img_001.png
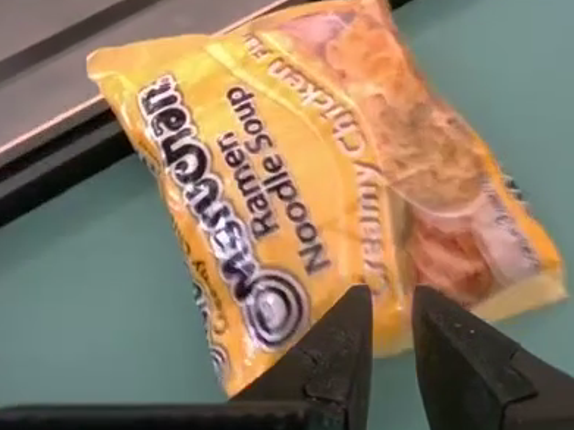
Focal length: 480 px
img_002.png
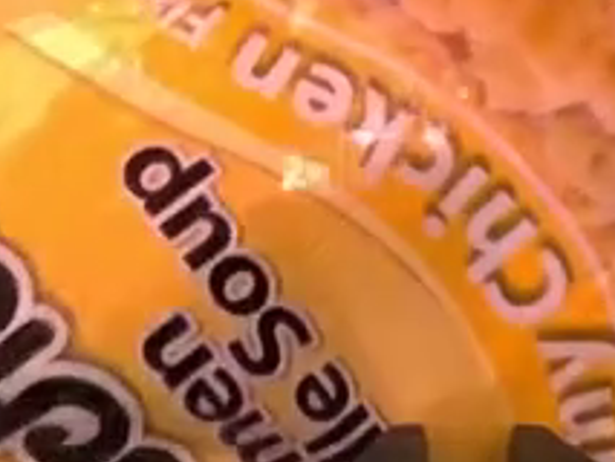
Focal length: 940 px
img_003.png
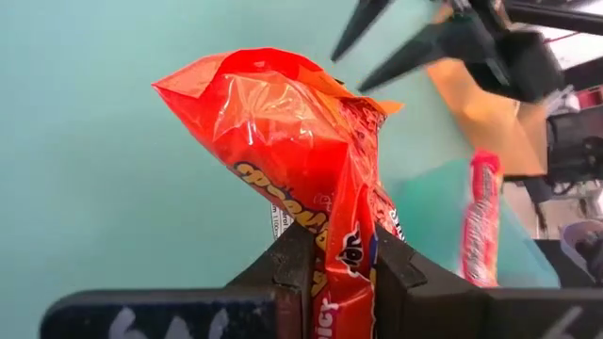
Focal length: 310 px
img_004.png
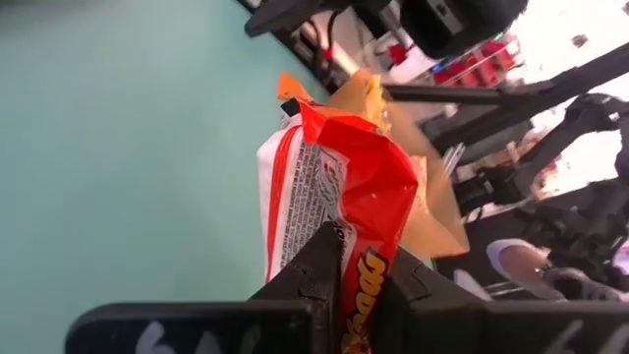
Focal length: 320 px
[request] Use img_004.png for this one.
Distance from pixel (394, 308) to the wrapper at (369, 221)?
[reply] approx. 0.8 inches
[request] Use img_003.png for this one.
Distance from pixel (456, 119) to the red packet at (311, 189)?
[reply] approx. 16.1 inches
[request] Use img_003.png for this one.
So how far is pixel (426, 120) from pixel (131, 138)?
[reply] approx. 12.6 inches
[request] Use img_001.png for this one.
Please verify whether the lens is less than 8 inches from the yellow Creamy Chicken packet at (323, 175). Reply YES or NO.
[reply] YES
